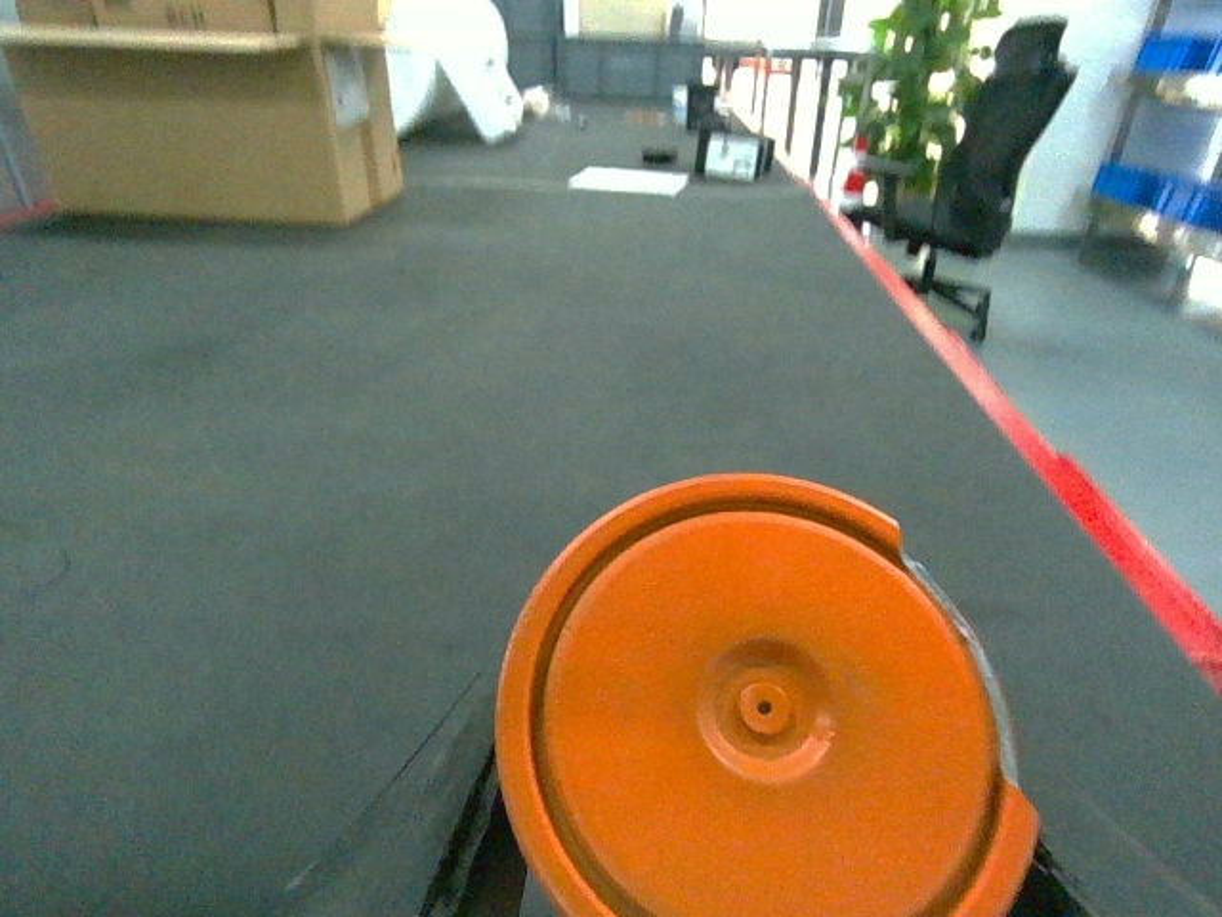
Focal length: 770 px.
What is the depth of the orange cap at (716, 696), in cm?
7.0
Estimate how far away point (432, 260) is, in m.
1.01
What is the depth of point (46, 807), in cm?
32.5
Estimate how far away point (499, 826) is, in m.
0.07
